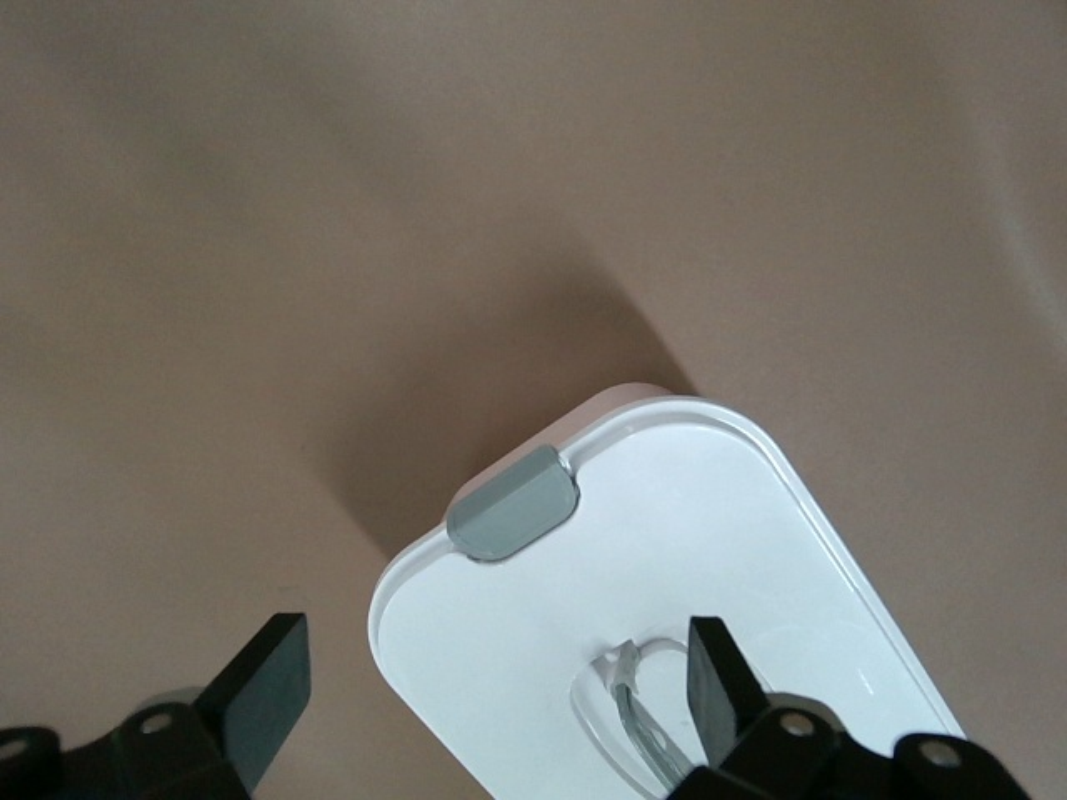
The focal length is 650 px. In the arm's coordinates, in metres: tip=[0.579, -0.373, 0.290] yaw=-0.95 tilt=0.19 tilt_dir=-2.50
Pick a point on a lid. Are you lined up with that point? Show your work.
Lid: pixel (694, 520)
Where the gripper would land: (521, 381)
Error right in the image ≈ 0.084 m
Error up in the image ≈ -0.033 m
Image right, in the arm's axes = (cos(yaw), sin(yaw)) = (cos(-0.95), sin(-0.95)) = (0.582, -0.813)
Image up, in the arm's axes = (-sin(yaw), cos(yaw)) = (0.813, 0.582)
Move = error right * image right + error up * image up = 0.084 * (0.582, -0.813) + (-0.033) * (0.813, 0.582) = (0.022, -0.087) m
Target = tip + move = (0.579, -0.373) + (0.022, -0.087) = (0.601, -0.460) m
Distance to move = sqrt(0.022^2 + (-0.087)^2) = 0.090 m
Lined up (within 0.02 m)? 0.090 >= 0.02, so no
